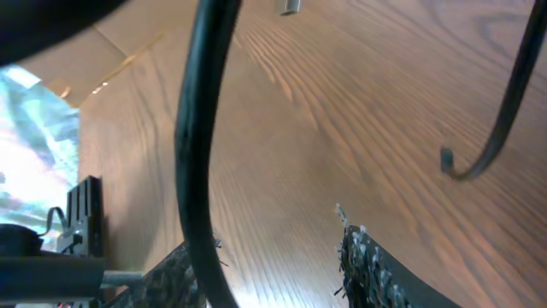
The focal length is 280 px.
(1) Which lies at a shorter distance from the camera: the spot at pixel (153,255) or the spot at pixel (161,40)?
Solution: The spot at pixel (153,255)
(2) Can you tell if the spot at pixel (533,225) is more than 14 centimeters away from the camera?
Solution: Yes
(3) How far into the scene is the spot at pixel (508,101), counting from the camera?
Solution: 29.1 centimeters
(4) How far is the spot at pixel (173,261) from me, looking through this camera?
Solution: 8.8 centimeters
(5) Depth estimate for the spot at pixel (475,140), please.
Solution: 28.7 centimeters
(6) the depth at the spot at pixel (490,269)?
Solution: 23.2 centimeters
